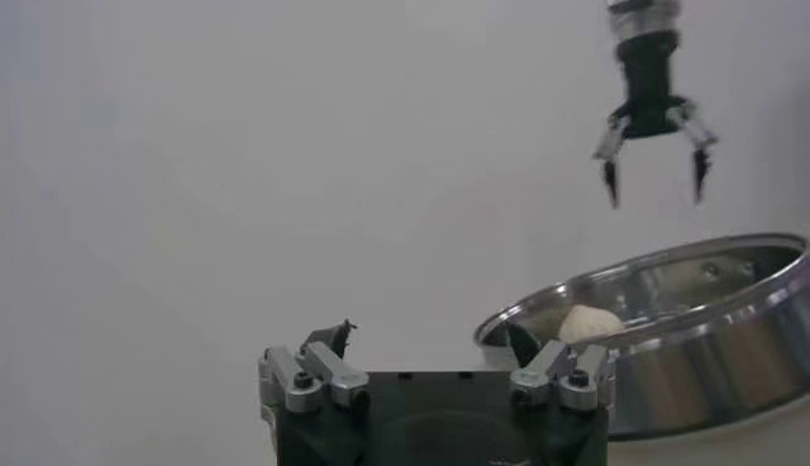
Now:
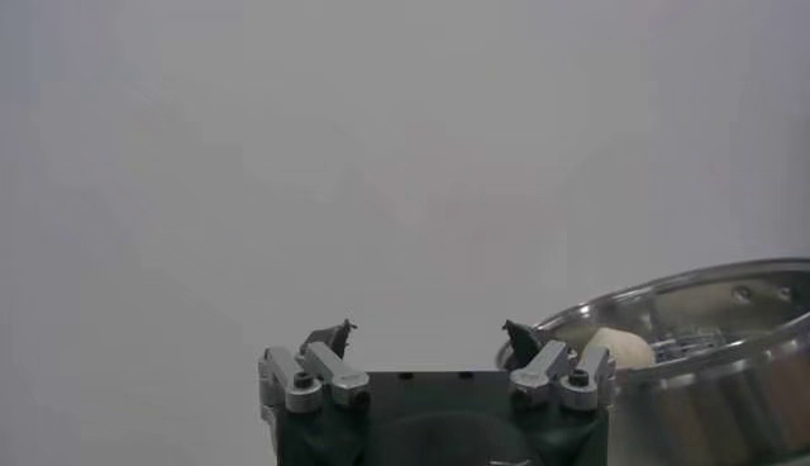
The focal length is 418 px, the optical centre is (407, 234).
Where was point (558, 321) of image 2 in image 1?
[535, 300]
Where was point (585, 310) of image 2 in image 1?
[561, 290]
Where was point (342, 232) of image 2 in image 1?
[322, 216]
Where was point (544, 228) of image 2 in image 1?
[523, 212]
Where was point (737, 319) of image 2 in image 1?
[703, 295]
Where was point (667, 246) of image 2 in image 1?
[642, 229]
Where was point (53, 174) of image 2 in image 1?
[21, 156]
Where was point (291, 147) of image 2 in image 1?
[270, 130]
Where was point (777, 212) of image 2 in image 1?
[745, 196]
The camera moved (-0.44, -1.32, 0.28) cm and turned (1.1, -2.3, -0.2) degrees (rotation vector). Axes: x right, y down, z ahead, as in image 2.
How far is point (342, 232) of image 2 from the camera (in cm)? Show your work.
Match in image 1: (322, 216)
Lens distortion: small
Without the rotation = (322, 216) rotated by (-1.1, 2.3, 0.2) degrees = (339, 224)
Disparity in y = 224 - 232 = -8 px, too small to triangulate
Depth by eye ~ 65.6 cm
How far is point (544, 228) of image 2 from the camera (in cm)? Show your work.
Match in image 1: (523, 212)
Lens distortion: small
Without the rotation = (523, 212) rotated by (-1.1, 2.3, 0.2) degrees = (541, 220)
Disparity in y = 220 - 228 = -8 px, too small to triangulate
Depth by eye ~ 69.1 cm
